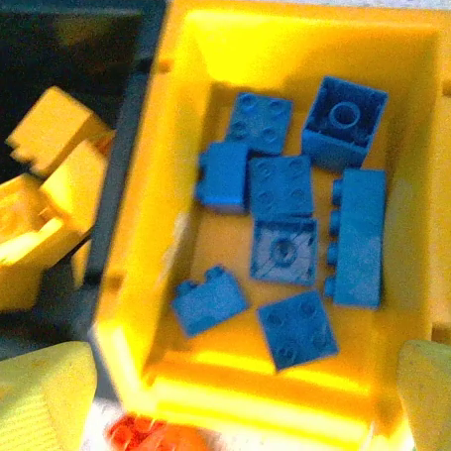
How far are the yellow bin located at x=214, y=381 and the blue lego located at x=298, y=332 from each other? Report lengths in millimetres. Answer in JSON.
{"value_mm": 45}
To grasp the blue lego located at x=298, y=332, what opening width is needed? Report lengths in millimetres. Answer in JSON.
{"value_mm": 30}
